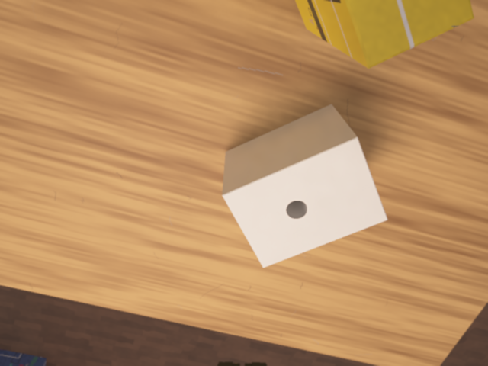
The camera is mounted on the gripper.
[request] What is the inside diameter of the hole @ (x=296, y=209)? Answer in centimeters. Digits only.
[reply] 1.2
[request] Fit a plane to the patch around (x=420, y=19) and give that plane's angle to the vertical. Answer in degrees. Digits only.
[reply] 90
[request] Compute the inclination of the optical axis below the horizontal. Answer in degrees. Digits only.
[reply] 64
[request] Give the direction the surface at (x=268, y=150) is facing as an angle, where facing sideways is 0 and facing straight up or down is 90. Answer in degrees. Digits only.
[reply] 0
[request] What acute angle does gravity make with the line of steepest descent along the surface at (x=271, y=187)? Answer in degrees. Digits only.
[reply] 90
